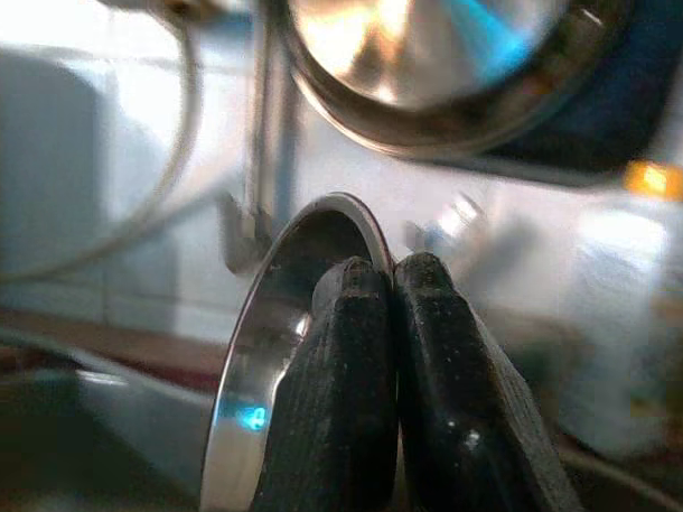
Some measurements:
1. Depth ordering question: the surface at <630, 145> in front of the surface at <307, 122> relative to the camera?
Yep.
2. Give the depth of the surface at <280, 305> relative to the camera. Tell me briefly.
The surface at <280, 305> is at a depth of 21.5 cm.
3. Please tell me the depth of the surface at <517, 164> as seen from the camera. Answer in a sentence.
The camera sees the surface at <517, 164> at a depth of 38.4 cm.
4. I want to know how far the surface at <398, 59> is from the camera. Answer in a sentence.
The camera is separated from the surface at <398, 59> by 33.4 cm.
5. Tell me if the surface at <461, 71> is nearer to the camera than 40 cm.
Yep.
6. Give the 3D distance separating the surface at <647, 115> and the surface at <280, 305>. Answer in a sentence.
The direct distance between the surface at <647, 115> and the surface at <280, 305> works out to 32.9 cm.
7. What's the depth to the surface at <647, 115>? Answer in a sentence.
From where the picture was taken, the surface at <647, 115> is about 35.0 cm away.
